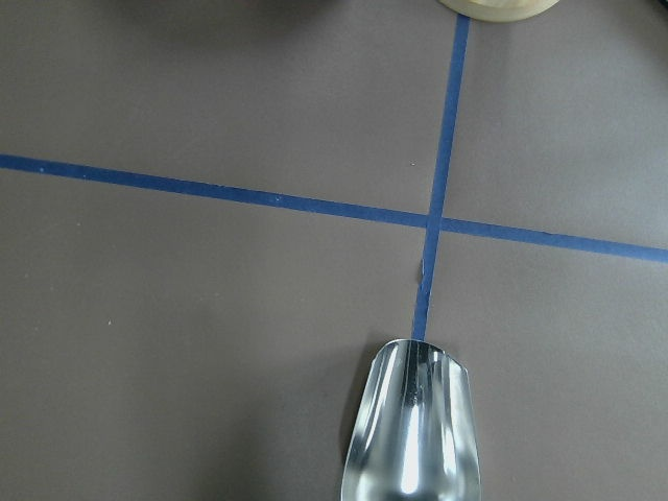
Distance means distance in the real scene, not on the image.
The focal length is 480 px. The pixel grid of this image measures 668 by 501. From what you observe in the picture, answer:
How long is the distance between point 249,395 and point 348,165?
0.608 ft

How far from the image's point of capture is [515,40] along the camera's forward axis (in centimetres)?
37.0

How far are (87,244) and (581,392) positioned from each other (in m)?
0.39

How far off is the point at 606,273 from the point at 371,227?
0.618 feet

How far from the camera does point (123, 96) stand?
0.35 meters

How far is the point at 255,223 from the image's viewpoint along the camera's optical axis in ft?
1.17

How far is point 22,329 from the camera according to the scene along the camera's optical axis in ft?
1.13

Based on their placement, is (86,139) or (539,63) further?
(539,63)

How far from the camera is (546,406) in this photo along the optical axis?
0.37 m

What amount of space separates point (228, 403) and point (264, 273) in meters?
0.10

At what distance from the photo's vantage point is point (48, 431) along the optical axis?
34.6cm

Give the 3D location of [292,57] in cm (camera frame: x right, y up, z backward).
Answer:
(-3.2, 14.2, -35.8)

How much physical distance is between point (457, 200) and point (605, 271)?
0.13 meters

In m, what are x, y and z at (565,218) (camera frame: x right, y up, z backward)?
(0.177, 0.023, -0.373)

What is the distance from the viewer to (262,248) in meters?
0.36

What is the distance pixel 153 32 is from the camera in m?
0.35

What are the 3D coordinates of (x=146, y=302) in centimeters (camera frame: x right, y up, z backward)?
(-13.7, -3.9, -35.1)

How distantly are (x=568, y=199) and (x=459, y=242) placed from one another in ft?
0.30

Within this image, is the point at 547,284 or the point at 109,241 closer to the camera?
the point at 109,241

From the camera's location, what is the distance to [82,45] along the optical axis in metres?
0.35
